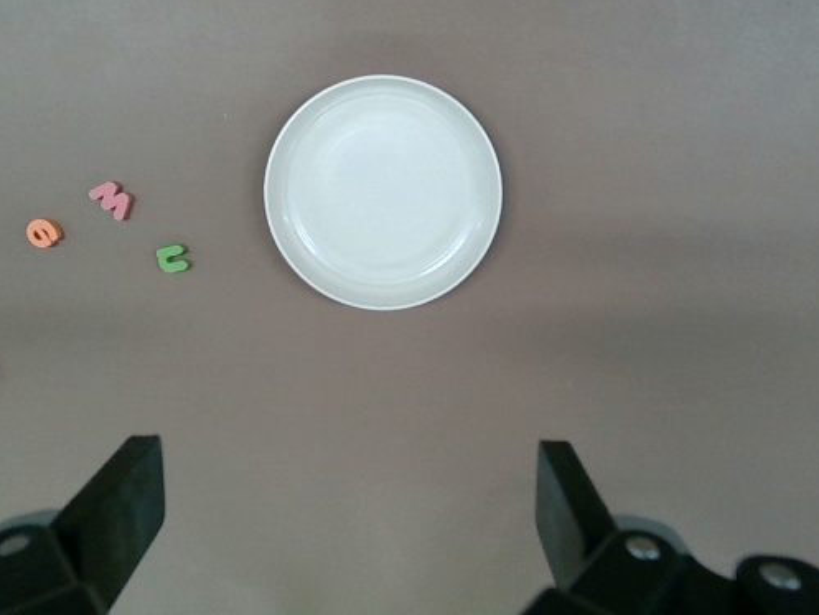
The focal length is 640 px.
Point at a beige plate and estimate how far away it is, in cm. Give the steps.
Location: (384, 193)
Opposite edges: (299, 109), (467, 277)
Span in the image = sqrt((467 - 299)^2 + (277 - 109)^2) = 238 px
Real span ≈ 20.0 cm
Depth = focal length * real span / span in the image = 640 * 20.0 / 238 = 53.8 cm
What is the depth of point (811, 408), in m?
0.590
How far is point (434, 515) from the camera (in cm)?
61.6
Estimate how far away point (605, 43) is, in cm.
53.1
